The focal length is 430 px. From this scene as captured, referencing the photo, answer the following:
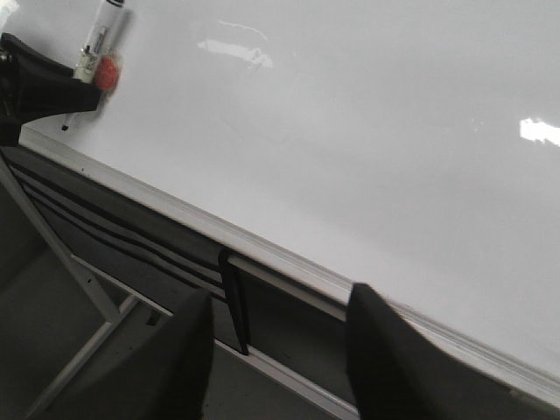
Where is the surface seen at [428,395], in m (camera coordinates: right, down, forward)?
(0.022, 0.030, 0.067)

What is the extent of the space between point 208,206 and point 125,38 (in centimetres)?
15.9

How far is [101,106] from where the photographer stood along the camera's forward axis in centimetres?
39.2

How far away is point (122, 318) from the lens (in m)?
1.16

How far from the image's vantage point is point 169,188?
377mm

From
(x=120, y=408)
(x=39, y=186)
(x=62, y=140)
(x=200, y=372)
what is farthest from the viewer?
(x=39, y=186)

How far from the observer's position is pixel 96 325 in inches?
47.45

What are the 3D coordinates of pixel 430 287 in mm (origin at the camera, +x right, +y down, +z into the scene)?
(100, 59, 293)

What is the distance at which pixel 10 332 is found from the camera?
1208mm

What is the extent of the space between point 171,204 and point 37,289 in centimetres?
111.9

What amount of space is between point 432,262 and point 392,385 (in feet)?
0.74

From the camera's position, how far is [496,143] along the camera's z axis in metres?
0.26

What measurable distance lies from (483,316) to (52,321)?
4.108 feet

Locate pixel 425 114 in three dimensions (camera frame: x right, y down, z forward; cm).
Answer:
(9.0, -5.5, 27.4)

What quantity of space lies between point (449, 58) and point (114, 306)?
104.9 centimetres

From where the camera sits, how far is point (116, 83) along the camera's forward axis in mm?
379

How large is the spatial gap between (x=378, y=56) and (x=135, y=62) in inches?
8.16

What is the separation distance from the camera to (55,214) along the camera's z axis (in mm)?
676

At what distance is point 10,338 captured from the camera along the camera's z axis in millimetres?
1200

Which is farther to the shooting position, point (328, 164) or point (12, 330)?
point (12, 330)

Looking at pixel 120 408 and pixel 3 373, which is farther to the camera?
pixel 3 373

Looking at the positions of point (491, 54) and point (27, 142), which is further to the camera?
point (27, 142)

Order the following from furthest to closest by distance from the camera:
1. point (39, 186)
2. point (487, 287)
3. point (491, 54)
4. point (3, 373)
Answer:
point (3, 373) > point (39, 186) > point (487, 287) > point (491, 54)
